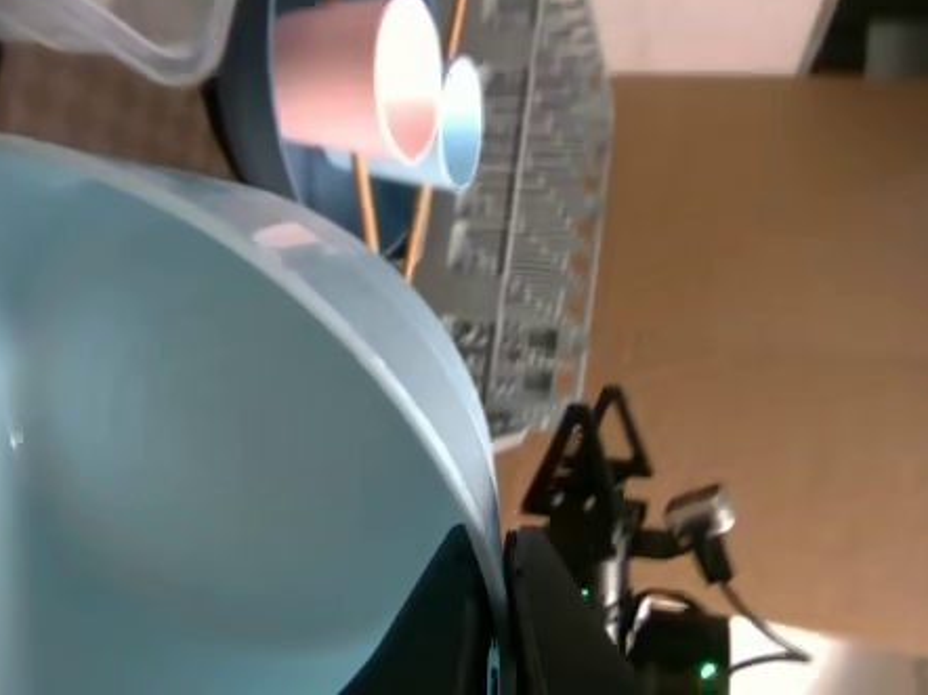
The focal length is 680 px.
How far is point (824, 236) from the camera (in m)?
1.005
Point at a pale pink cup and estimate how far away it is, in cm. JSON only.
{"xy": [360, 45], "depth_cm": 29.0}
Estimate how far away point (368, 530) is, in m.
0.132
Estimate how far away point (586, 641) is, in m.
0.064
